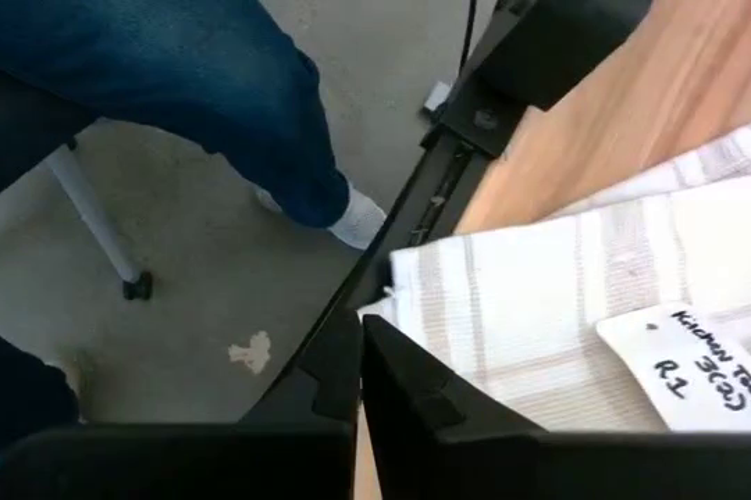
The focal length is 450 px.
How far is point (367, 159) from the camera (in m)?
0.989
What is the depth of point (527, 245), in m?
0.156
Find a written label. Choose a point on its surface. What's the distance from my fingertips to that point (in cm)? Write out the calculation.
Where the fingertips would meet: pixel (361, 329), depth: about 10.9 cm
Written label: pixel (693, 353), depth: about 14.4 cm
Forward = object depth - fingertip depth = 14.4 - 10.9 = 3.5 cm
Right of the fingertips: about 11.1 cm
Down from the fingertips: about 1.4 cm
Total distance = sqrt(forward^2 + right^2 + down^2) = sqrt(3.5^2 + 11.1^2 + 1.4^2) = 11.7 cm
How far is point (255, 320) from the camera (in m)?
0.949
